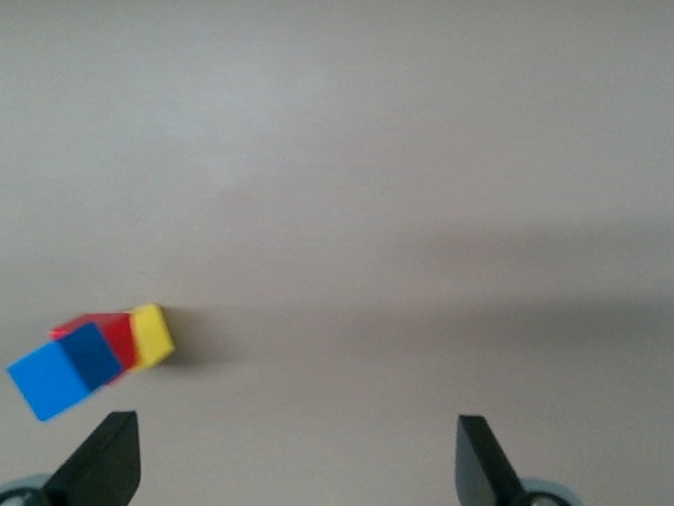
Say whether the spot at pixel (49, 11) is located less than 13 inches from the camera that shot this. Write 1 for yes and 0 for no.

0

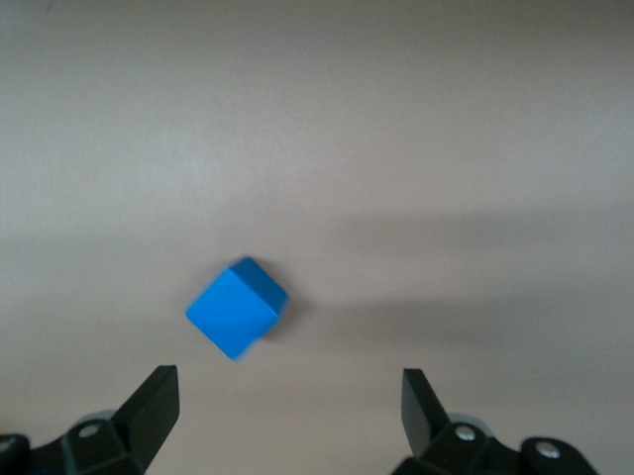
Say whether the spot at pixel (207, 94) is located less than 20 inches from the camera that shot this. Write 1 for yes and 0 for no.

1

